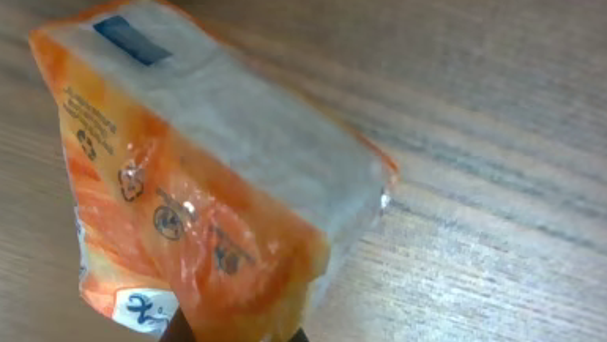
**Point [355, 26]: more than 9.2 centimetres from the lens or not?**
Yes.

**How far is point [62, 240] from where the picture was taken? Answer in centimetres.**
Approximately 17.1 centimetres.

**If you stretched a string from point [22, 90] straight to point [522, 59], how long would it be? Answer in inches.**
Approximately 5.5 inches.

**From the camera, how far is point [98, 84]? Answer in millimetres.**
Around 76 millimetres.

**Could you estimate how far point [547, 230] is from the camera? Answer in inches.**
Its depth is about 6.4 inches.

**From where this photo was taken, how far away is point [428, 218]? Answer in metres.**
Maybe 0.162 metres.

